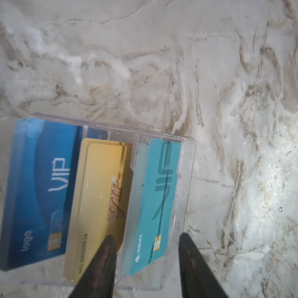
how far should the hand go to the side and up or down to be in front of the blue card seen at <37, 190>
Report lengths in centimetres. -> 6.7cm left, then 1.0cm up
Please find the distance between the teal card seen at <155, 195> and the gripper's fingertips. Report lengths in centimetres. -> 4.5cm
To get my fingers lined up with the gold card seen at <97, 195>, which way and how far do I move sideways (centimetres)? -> 3.2cm left
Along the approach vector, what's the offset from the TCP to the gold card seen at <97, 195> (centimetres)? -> 3.5cm
